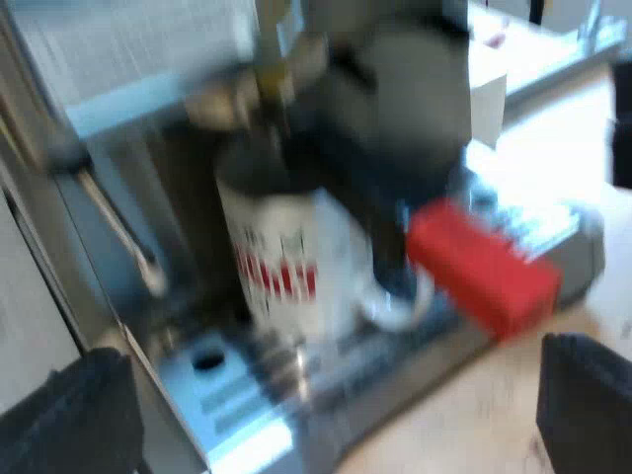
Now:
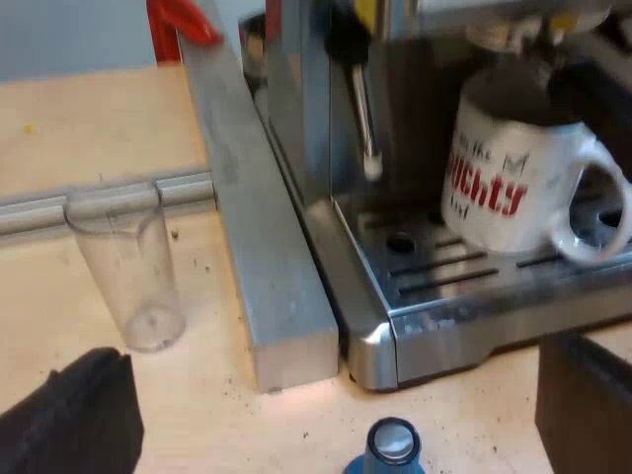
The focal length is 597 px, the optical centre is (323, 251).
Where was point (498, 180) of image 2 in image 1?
[283, 261]
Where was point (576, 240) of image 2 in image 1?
[388, 300]
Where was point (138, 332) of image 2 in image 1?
out of view
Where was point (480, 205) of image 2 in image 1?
[277, 293]
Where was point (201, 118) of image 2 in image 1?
out of view
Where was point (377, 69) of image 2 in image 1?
[114, 171]
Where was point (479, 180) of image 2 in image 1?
[265, 266]
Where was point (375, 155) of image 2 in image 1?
[151, 263]
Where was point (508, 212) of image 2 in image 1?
[307, 294]
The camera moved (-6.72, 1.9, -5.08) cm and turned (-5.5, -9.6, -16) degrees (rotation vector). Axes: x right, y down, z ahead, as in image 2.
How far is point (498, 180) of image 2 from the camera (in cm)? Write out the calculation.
Match in image 1: (283, 261)
Lens distortion: small
With the camera's turn undone = (283, 261) rotated by (5.5, 9.6, 16) degrees = (389, 207)
Shift in x = 389 − 498 = -109 px
Pixels from centre = 389 − 323 = 66 px
Depth = (focal length × move right − pixels from centre × move ahead) ÷ shift = (597 × (-6.72) − 66 × (-5.08)) ÷ (-109) = (-4011.84 − (-335.28)) ÷ (-109) = -3676.56 ÷ (-109) = 33.7 cm
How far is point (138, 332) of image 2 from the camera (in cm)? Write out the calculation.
Match in image 1: out of view, so can't triangulate
Depth ≈ 37.3 cm
